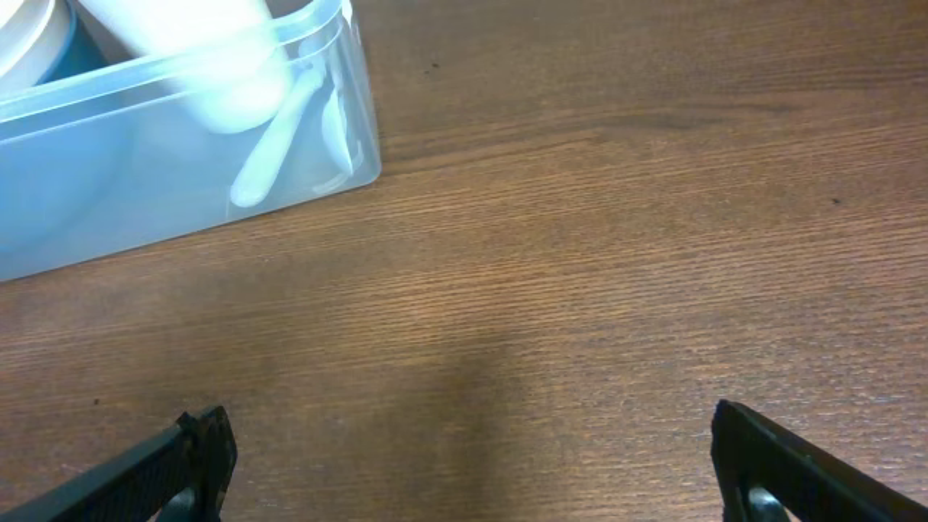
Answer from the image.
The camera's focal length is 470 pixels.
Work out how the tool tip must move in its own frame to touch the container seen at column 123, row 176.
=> 144 mm left, 21 mm up, 122 mm forward
